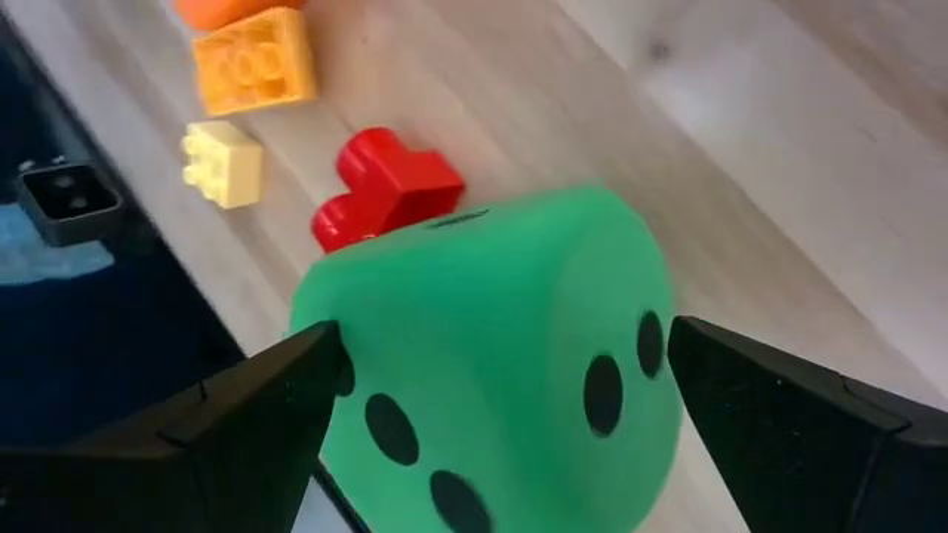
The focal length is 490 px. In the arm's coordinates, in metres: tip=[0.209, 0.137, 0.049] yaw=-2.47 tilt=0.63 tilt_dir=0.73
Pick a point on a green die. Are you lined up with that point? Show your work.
Green die: pixel (496, 348)
Going straight down, the gripper lands at: (517, 346)
Error right in the picture ≈ 0.007 m (measured in the arm's xy plane; from this camera angle, the point appears left of the landing spot)
Error up in the picture ≈ 0.012 m
Picture right, in the arm's axes = (cos(yaw), sin(yaw)) = (cos(-2.47), sin(-2.47)) = (-0.783, -0.622)
Picture up, in the arm's axes = (-sin(yaw), cos(yaw)) = (0.622, -0.783)
Move = error right × picture right + error up × picture up = 0.007 × (-0.783, -0.622) + 0.012 × (0.622, -0.783) = (0.002, -0.014) m
New position = tip + move = (0.209, 0.137) + (0.002, -0.014) = (0.211, 0.123) m
Length of the move = √(0.002² + (-0.014)²) = 0.014 m
Lined up (within 0.02 m)? 0.014 < 0.02, so yes
